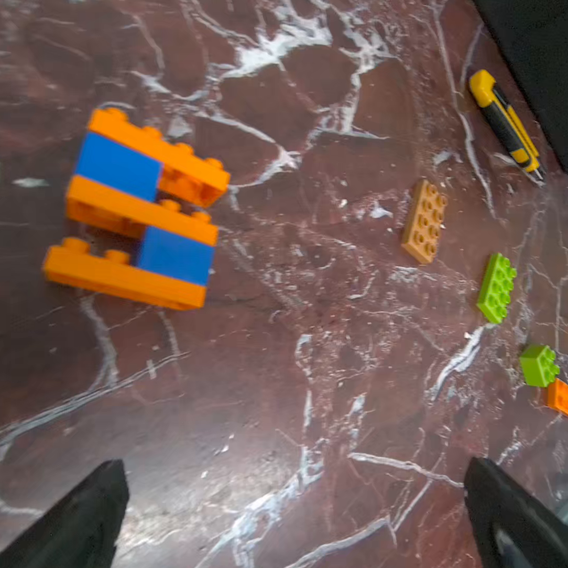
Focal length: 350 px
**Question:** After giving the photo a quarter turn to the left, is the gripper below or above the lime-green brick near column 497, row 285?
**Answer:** below

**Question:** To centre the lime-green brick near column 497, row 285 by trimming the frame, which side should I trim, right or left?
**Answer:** left

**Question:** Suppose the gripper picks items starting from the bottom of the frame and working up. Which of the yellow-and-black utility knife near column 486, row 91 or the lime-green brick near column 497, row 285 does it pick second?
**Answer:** the yellow-and-black utility knife

